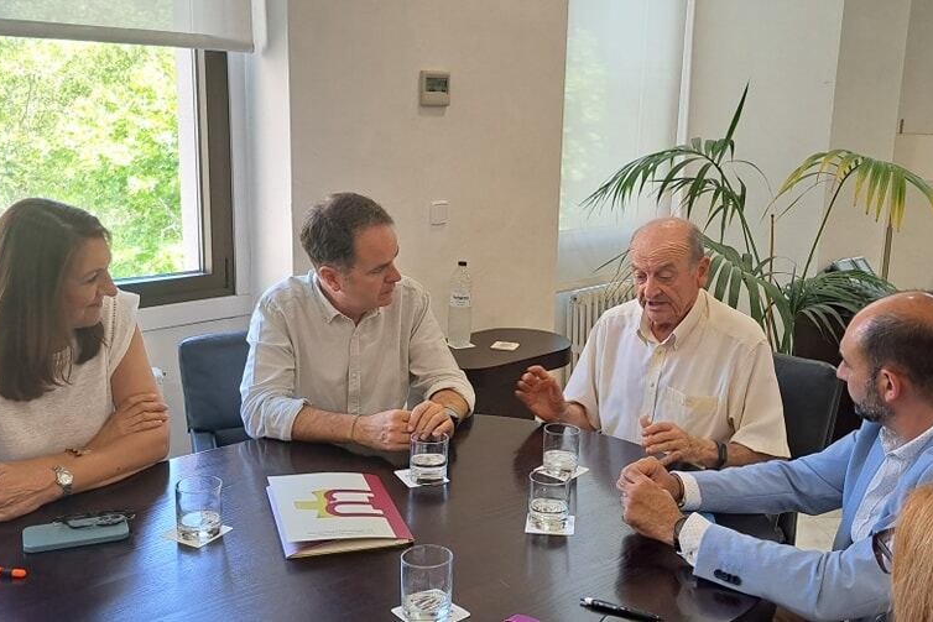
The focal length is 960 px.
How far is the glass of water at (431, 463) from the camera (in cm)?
192.7
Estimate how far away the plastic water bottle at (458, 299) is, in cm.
355.7
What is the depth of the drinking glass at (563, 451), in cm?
200.8
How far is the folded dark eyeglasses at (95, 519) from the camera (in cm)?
163.7
